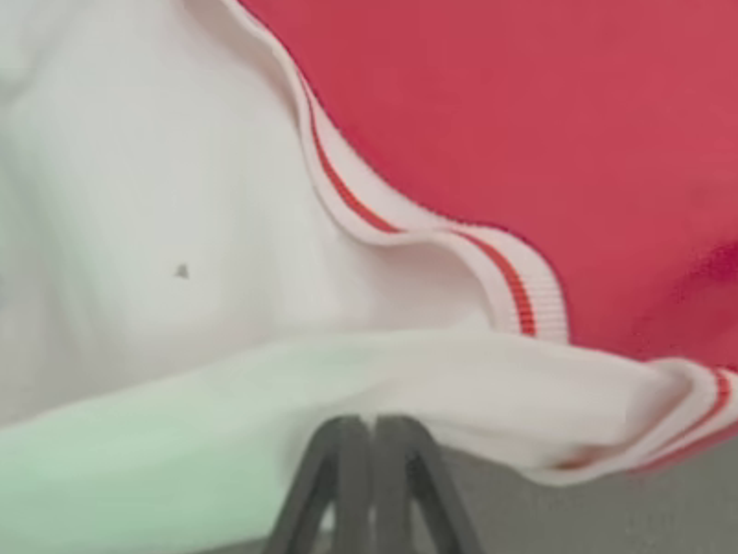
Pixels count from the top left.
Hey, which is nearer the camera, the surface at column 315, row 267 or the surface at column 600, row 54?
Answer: The closer one is the surface at column 315, row 267.
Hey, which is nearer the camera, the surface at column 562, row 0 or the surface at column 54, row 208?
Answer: The closer one is the surface at column 54, row 208.
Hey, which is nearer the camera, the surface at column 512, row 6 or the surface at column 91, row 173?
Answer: The closer one is the surface at column 91, row 173.
